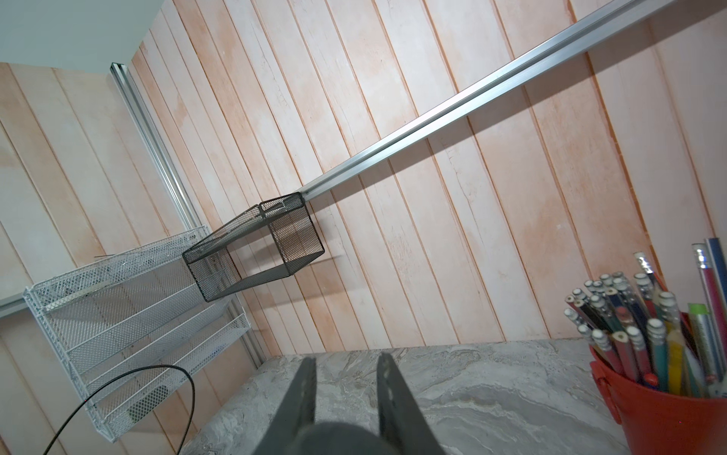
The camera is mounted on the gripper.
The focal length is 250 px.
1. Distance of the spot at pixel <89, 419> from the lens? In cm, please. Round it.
That's 53 cm.
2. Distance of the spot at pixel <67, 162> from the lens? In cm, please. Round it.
That's 62 cm.
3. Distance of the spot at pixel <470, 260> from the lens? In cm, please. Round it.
That's 45 cm.
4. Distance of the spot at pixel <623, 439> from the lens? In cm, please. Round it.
That's 26 cm.
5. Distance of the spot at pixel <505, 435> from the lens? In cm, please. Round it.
That's 31 cm.
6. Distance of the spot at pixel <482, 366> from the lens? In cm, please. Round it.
That's 42 cm.
